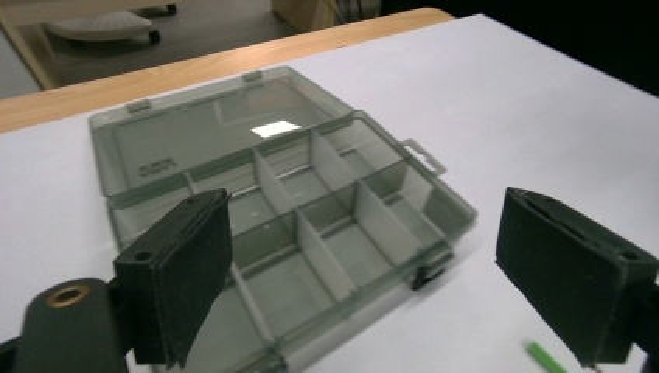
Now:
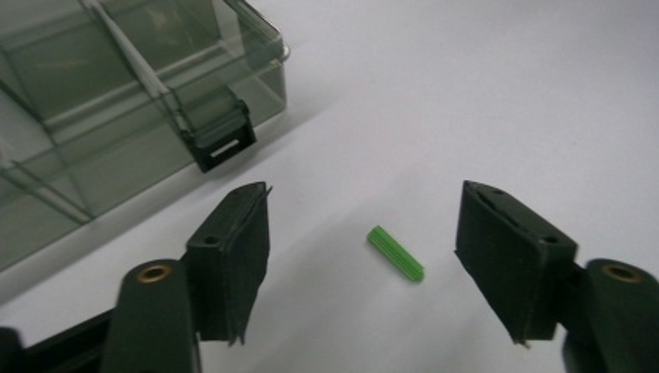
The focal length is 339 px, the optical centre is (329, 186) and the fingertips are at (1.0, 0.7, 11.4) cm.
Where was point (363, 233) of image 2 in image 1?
[524, 343]
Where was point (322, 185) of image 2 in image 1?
[488, 306]
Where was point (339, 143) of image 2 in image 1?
[493, 276]
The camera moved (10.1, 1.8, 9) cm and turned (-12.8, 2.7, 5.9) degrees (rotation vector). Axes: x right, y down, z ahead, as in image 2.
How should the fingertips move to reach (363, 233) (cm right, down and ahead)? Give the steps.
Same point in image 1: (524, 343)
Lens distortion: small
Without the rotation = (524, 343) rotated by (12.8, -2.7, -5.9) degrees = (501, 238)
Parallax in x = 501 − 363 = 138 px
Pixels from centre = 501 − 329 = 172 px
Depth = (focal length × move right − pixels from centre × move ahead) / parallax = (339 × 10.1 − 172 × 9) / 138 = (3423.9 − 1548) / 138 = 1875.9 / 138 = 13.6 cm
Right of the camera = (x − centre x) × depth / focal length = (363 − 329) × 13.6 / 339 = 1.4 cm
Down from the camera = (y − centre y) × depth / focal length = (233 − 186) × 13.6 / 339 = 1.9 cm
Offset = (right, down, depth) − fingertips = (1.4, 1.9, 13.6) − (1.0, 0.7, 11.4) = (0.4, 1.2, 2.2) cm
If I closed now, would that point be between the fingertips? no
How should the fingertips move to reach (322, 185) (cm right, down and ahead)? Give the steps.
Same point in image 1: (488, 306)
Lens distortion: small
Without the rotation = (488, 306) rotated by (12.8, -2.7, -5.9) degrees = (469, 210)
Parallax in x = 469 − 322 = 147 px
Pixels from centre = 469 − 329 = 140 px
Depth = (focal length × move right − pixels from centre × move ahead) / parallax = (339 × 10.1 − 140 × 9) / 147 = (3423.9 − 1260) / 147 = 2163.9 / 147 = 14.7 cm
Right of the camera = (x − centre x) × depth / focal length = (322 − 329) × 14.7 / 339 = -0.3 cm
Down from the camera = (y − centre y) × depth / focal length = (185 − 186) × 14.7 / 339 = 0.0 cm
Offset = (right, down, depth) − fingertips = (-0.3, 0.0, 14.7) − (1.0, 0.7, 11.4) = (-1.3, -0.7, 3.3) cm
If I closed now, would that point be between the fingertips? no
